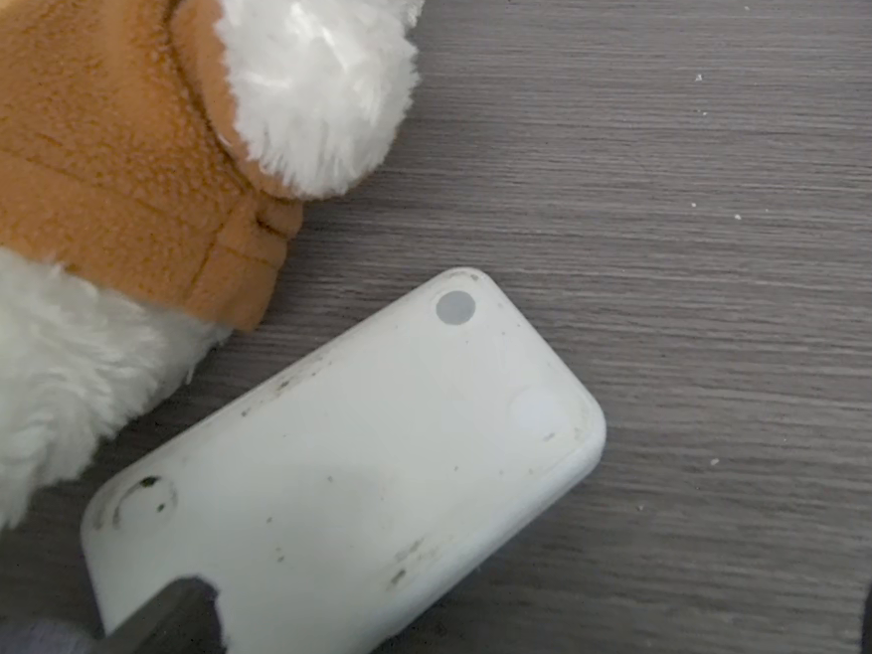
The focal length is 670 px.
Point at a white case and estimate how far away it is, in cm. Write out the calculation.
Location: (342, 491)
Endpoints: (238, 400), (414, 617)
Size in the image = √((414 - 238)² + (617 - 400)²) = 279 px
Physical size ≈ 6.3 cm
Distance from the camera = focal length · physical size / size in the image = 670 · 6.3 / 279 = 15.1 cm
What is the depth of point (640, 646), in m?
0.148
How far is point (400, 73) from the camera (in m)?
0.135
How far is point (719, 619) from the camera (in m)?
0.150
